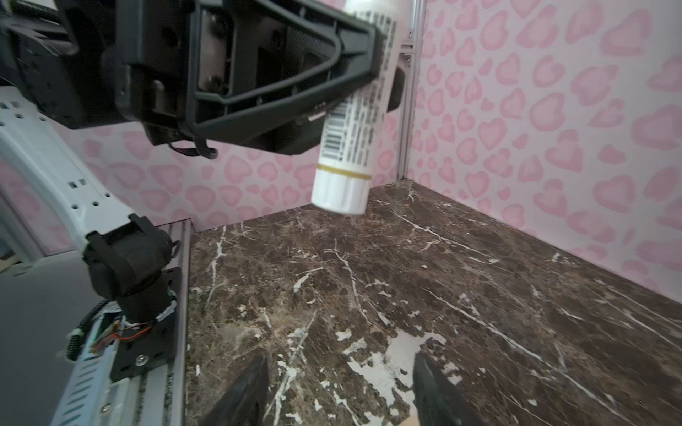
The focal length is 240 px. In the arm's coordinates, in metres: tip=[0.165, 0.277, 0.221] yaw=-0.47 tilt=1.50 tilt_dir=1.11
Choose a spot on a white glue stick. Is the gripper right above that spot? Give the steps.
White glue stick: at (351, 134)
Spot straight below the gripper: below the image
Offset right in the image ≈ 0.009 m
Offset up in the image ≈ 0.035 m
Image right, in the arm's axes = (cos(yaw), sin(yaw)) = (cos(-0.47), sin(-0.47)) = (0.892, -0.453)
Image up, in the arm's axes = (-sin(yaw), cos(yaw)) = (0.453, 0.892)
Move = offset right · image right + offset up · image up = 0.009 · (0.892, -0.453) + 0.035 · (0.453, 0.892) = (0.024, 0.027) m
Goal = tip + move = (0.165, 0.277) + (0.024, 0.027) = (0.189, 0.304) m
Distance to move = √(0.024² + 0.027²) = 0.036 m
Lined up (within 0.02 m)? 0.036 ≥ 0.02, so no
